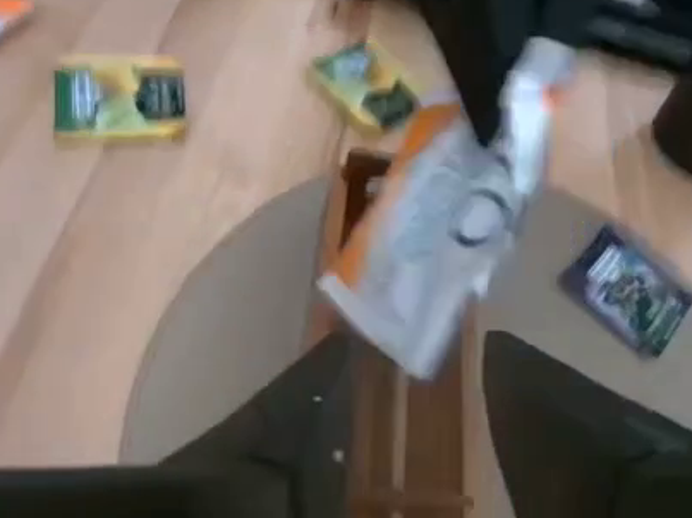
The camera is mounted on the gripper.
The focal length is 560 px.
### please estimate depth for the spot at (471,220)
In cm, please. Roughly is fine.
I'd estimate 11 cm.

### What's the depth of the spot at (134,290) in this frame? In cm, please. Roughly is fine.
29 cm, roughly.

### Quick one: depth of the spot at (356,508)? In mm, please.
It's roughly 251 mm from the lens.

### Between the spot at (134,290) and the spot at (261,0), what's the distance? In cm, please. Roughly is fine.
Around 26 cm, point to point.

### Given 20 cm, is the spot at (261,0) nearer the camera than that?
No

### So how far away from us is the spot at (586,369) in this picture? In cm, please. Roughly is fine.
It's roughly 32 cm from the lens.

